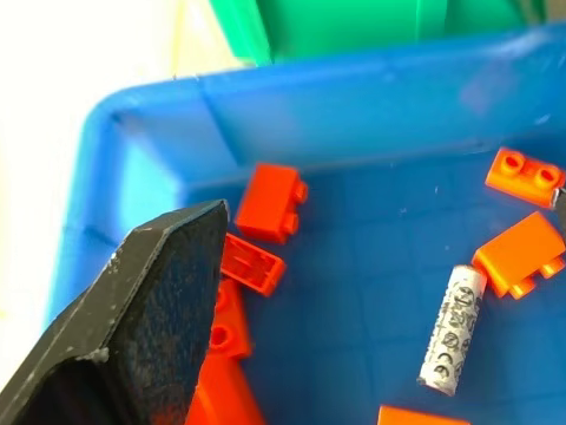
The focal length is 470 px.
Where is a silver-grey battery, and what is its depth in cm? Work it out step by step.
Position in the image: (448, 345)
Edges: (435, 388), (473, 268)
Size in pixels = √((473 - 435)² + (388 - 268)²) = 126 px
True size ≈ 4.8 cm
Depth = focal length × true size / size in pixels = 470 × 4.8 / 126 = 17.9 cm
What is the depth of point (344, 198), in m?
0.214
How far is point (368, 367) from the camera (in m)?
0.180
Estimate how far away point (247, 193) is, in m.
0.209
